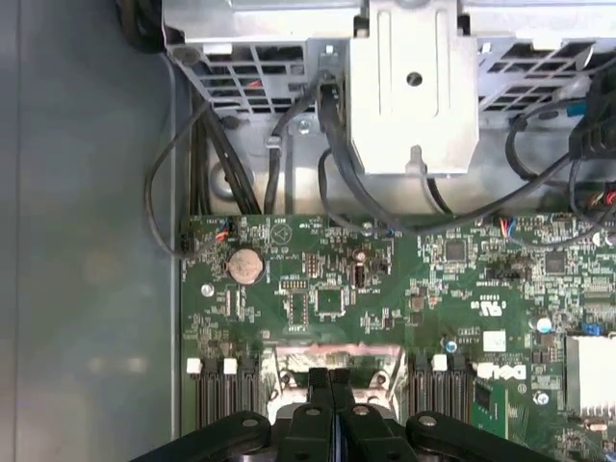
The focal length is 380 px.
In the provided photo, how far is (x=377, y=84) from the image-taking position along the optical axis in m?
0.14

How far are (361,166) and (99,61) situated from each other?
107 millimetres

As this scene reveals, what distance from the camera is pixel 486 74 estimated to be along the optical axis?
0.18 meters

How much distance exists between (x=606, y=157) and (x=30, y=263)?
226 millimetres

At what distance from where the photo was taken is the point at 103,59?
0.483 ft

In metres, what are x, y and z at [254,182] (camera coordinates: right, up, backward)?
(-0.033, 0.034, -0.244)

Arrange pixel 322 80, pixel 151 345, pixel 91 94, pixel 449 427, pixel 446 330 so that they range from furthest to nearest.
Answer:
pixel 446 330, pixel 151 345, pixel 322 80, pixel 91 94, pixel 449 427

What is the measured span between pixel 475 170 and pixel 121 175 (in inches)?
7.89

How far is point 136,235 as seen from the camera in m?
0.18

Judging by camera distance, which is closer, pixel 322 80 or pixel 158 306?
pixel 322 80

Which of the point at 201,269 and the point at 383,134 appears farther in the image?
the point at 201,269

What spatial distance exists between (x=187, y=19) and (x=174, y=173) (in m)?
0.09

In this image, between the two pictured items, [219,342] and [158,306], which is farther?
[219,342]

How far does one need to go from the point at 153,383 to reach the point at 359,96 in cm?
17.0

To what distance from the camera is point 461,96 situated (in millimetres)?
144

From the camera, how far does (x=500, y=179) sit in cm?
23.7

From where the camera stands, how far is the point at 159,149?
202 mm

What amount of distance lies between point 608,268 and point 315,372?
0.625ft

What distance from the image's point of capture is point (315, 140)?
241 millimetres

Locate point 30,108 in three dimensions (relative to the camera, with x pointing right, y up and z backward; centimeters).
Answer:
(-7.5, 3.5, -10.3)

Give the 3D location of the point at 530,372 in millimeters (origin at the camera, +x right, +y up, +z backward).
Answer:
(131, -80, -221)

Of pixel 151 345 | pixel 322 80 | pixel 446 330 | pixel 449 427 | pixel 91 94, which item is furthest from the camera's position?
pixel 446 330

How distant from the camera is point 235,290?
226 millimetres
